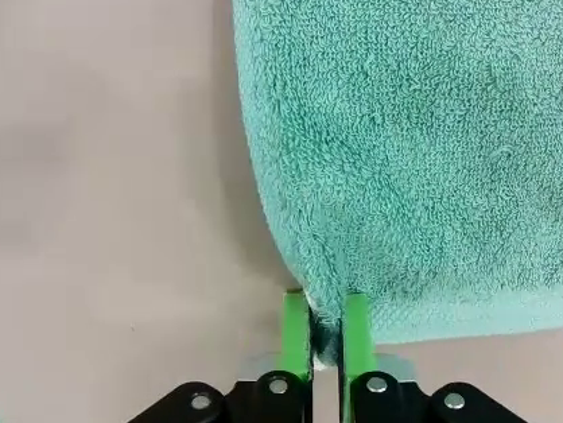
By my estimate, the spot at (107, 76) is 13 centimeters from the camera.
Relative to the camera, the towel seen at (473, 84) sits at a depth of 13 centimeters.
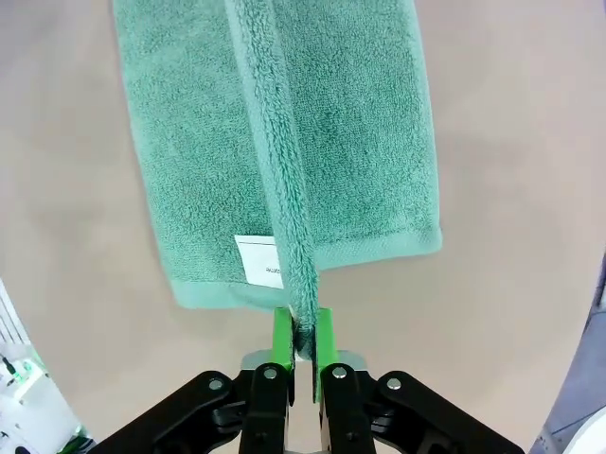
By my estimate, the towel seen at (284, 143) is 14 centimeters from the camera.
Relative to the camera, the label seen at (258, 261) sits at a depth of 23 centimeters.
